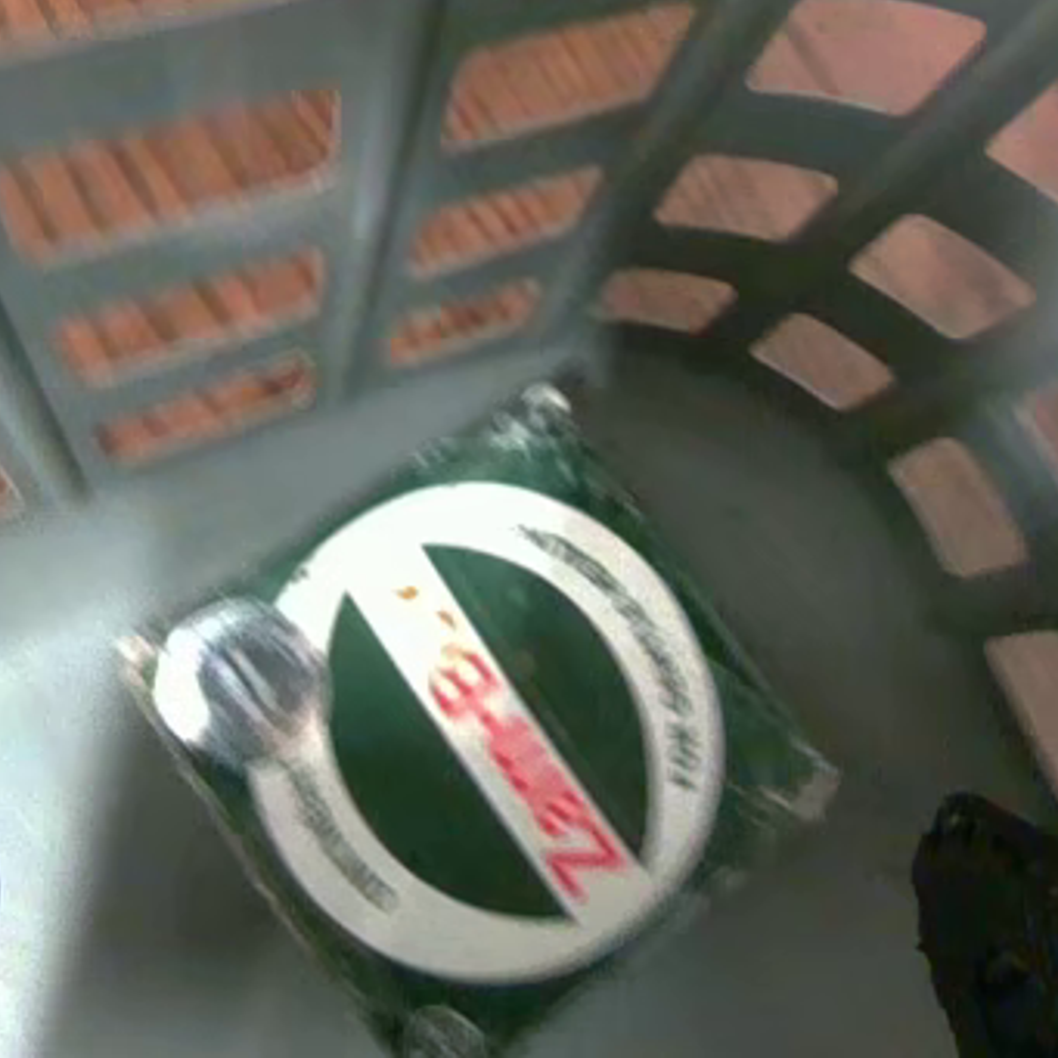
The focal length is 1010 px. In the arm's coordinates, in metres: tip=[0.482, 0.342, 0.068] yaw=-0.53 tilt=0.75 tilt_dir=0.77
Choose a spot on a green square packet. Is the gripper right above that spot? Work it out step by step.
Green square packet: pixel (488, 702)
Going straight down, the gripper lands at: (392, 841)
Gap right in the picture ~ 0.011 m
Gap up in the picture ~ 0.016 m
Picture right, in the arm's axes = (cos(yaw), sin(yaw)) = (cos(-0.53), sin(-0.53)) = (0.863, -0.506)
Picture up, in the arm's axes = (-sin(yaw), cos(yaw)) = (0.506, 0.863)
Move = gap right * picture right + gap up * picture up = 0.011 * (0.863, -0.506) + 0.016 * (0.506, 0.863) = (0.018, 0.008) m
Target = tip + move = (0.482, 0.342) + (0.018, 0.008) = (0.500, 0.350) m
Distance to move = sqrt(0.018**2 + 0.008**2) = 0.01970 m
Lined up (within 0.02 m)? 0.01970 < 0.02, so yes
